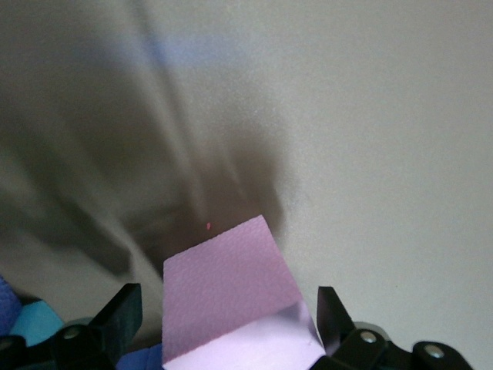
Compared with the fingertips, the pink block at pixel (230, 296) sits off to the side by 0.1 inches right.
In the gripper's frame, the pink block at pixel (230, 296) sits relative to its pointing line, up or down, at 0.9 inches up.
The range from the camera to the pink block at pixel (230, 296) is 4.8 inches.
